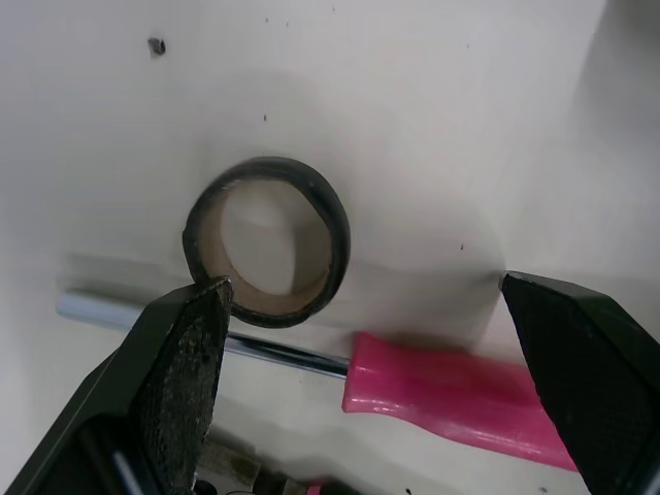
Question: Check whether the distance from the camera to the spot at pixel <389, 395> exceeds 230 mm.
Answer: nope

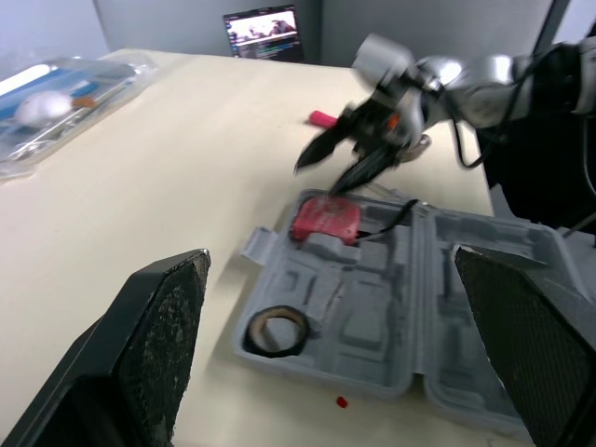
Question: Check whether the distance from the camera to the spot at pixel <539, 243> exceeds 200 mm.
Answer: yep

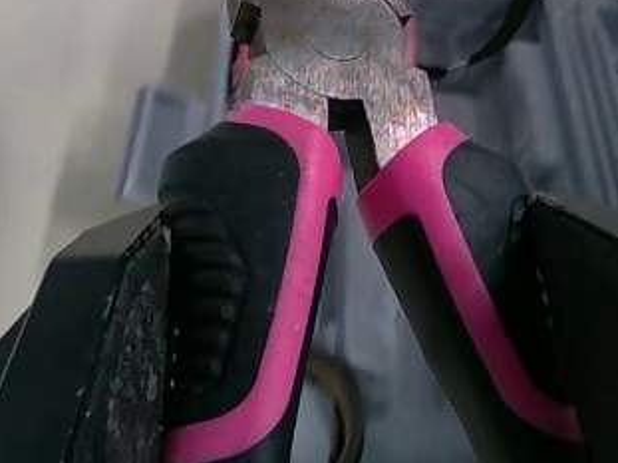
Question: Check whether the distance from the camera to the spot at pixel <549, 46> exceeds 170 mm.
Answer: yep

